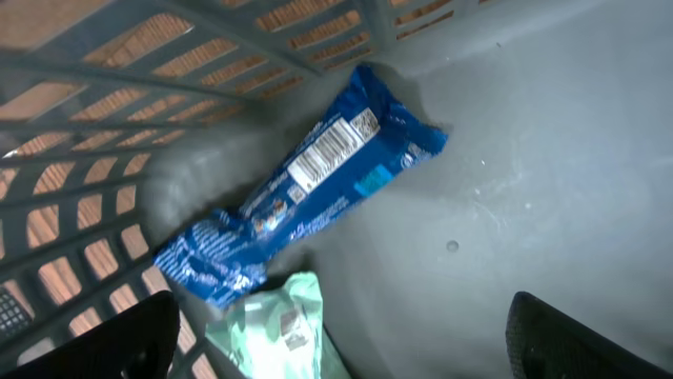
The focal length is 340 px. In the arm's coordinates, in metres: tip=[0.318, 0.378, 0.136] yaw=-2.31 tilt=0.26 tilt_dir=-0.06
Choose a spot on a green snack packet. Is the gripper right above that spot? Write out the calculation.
Green snack packet: pixel (269, 336)
Spot straight below the gripper: (368, 203)
Error right in the picture ~ -0.051 m
Error up in the picture ~ -0.075 m
Picture right, in the arm's axes = (cos(yaw), sin(yaw)) = (cos(-2.31), sin(-2.31)) = (-0.674, -0.739)
Picture up, in the arm's axes = (-sin(yaw), cos(yaw)) = (0.739, -0.674)
Move = error right * picture right + error up * picture up = -0.051 * (-0.674, -0.739) + (-0.075) * (0.739, -0.674) = (-0.021, 0.088) m
New position = tip + move = (0.318, 0.378) + (-0.021, 0.088) = (0.297, 0.466) m
Length of the move = sqrt((-0.021)**2 + 0.088**2) = 0.090 m
Lined up (within 0.02 m)? 0.090 >= 0.02, so no
